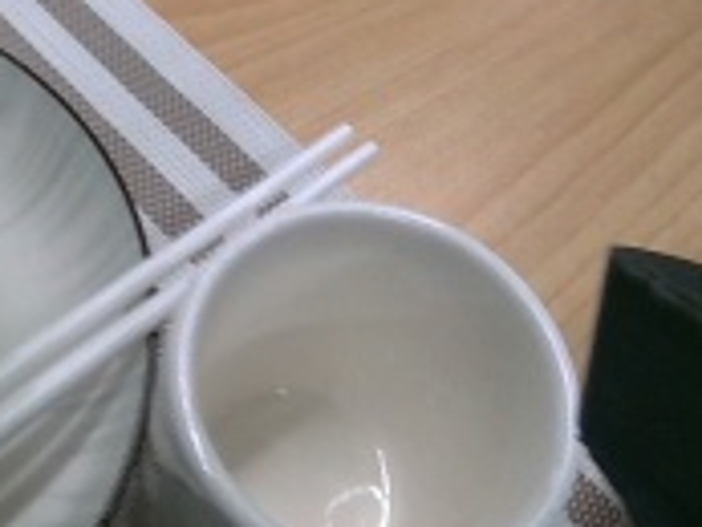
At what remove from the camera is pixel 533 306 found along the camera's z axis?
144mm

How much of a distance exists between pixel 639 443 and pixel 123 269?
0.110 metres

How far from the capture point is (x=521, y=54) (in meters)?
0.284

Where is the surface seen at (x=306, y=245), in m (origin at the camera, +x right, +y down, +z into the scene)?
(-0.008, -0.003, 0.146)

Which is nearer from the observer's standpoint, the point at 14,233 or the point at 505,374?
the point at 505,374

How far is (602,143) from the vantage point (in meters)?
0.272

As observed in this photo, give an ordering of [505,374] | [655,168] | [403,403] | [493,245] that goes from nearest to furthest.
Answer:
[505,374] < [403,403] < [493,245] < [655,168]

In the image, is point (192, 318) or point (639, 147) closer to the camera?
point (192, 318)

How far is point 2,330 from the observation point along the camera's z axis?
0.600ft

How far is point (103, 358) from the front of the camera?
155mm

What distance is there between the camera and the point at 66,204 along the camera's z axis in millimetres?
189

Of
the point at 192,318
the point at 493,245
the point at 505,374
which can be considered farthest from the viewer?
the point at 493,245

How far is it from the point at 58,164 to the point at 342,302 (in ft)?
0.244

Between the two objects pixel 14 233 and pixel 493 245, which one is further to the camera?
pixel 493 245

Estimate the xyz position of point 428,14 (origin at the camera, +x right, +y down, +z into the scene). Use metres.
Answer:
(0.022, -0.077, 0.284)

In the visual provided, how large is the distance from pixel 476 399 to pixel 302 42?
14.4 centimetres

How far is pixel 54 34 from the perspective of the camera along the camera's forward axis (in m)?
0.242

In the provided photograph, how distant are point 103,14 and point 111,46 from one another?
13 mm

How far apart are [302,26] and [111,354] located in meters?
0.144

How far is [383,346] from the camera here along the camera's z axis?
0.564 ft

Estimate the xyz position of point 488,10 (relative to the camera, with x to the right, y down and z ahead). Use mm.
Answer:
(42, -79, 291)

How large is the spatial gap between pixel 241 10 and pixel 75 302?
0.394 ft

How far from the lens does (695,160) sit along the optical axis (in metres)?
0.278
